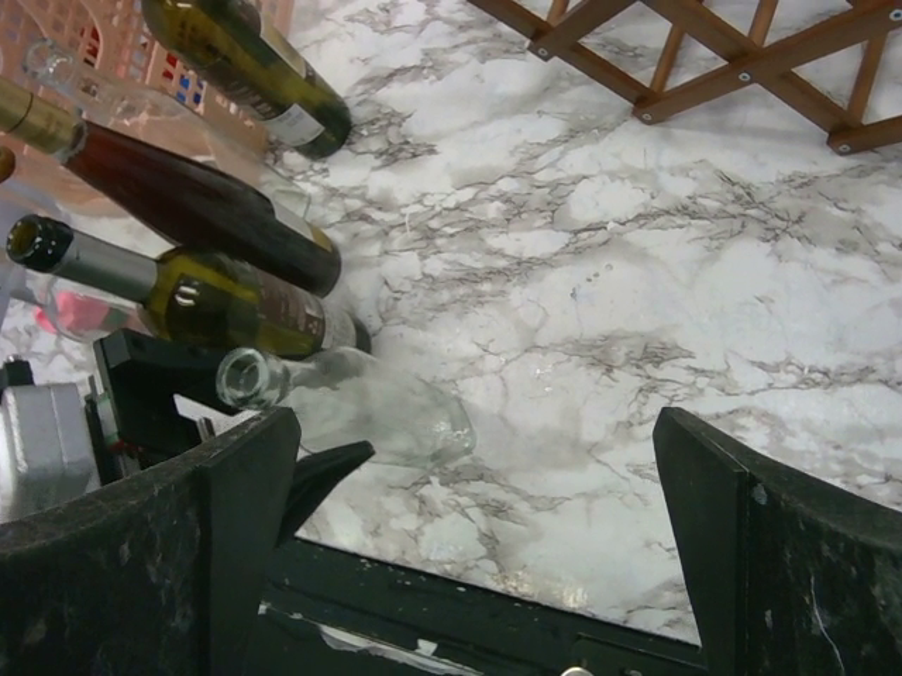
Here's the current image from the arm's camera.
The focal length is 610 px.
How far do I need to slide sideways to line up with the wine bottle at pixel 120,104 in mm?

270 mm left.

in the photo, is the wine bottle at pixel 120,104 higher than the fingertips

Yes.

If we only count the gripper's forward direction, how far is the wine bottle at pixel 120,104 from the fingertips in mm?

335 mm.

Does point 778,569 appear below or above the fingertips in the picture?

Below.

